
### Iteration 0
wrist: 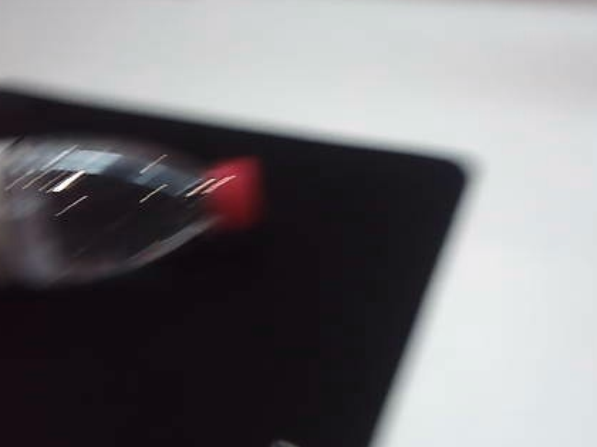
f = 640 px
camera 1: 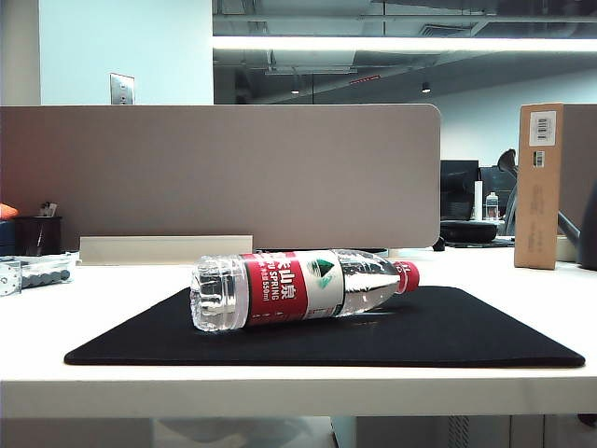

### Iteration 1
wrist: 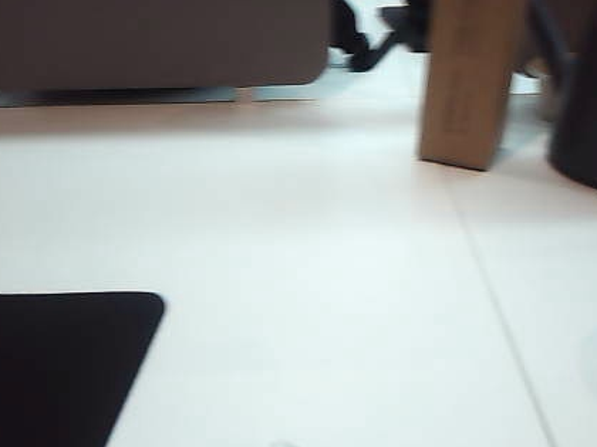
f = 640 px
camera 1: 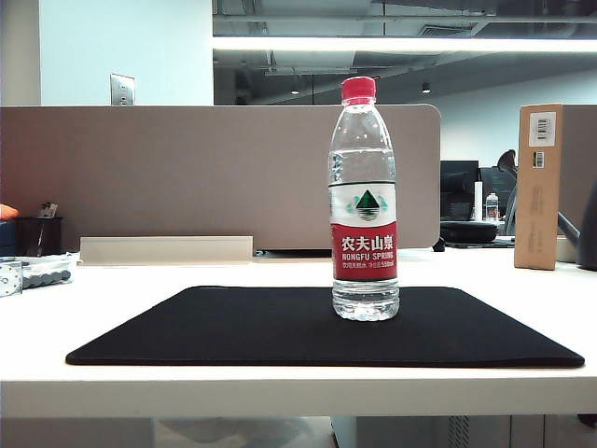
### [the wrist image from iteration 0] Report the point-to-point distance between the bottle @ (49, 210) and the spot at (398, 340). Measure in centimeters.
15.0 cm

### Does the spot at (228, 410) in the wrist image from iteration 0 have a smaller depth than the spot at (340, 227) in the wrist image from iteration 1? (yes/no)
Yes

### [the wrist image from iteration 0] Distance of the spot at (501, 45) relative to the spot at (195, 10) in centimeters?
27.7 cm

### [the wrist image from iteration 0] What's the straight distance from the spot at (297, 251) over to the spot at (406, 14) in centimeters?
33.8 cm

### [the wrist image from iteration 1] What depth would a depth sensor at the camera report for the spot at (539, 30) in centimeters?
58.9 cm

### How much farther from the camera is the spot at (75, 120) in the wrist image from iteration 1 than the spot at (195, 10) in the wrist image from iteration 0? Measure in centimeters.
11.3 cm

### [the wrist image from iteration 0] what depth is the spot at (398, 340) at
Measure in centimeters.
25.8 cm

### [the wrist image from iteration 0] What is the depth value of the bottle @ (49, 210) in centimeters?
26.5 cm

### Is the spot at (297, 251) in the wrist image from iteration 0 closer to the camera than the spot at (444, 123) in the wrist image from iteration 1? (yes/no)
Yes

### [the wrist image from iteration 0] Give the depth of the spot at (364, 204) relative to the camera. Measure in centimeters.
33.7 cm

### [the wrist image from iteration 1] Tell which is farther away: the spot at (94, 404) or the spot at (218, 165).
The spot at (218, 165)

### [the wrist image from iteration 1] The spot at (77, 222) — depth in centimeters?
50.3 cm

